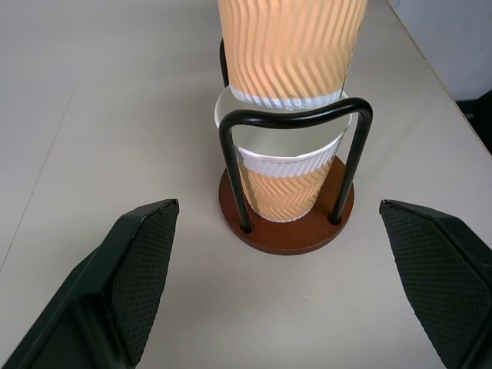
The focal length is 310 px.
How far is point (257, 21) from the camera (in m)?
0.109
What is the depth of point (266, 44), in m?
0.114
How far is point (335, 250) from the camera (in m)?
0.217
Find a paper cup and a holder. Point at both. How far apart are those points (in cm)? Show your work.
Paper cup: at (289, 48), depth: about 11.2 cm
Holder: at (301, 236), depth: about 21.4 cm
Offset in the image plane: about 9.0 cm
Depth offset = 21.4 - 11.2 = 10.2 cm
Distance = sqrt(offset in the image plane^2 + depth offset^2) = sqrt(9.0^2 + 10.2^2) = 13.6 cm
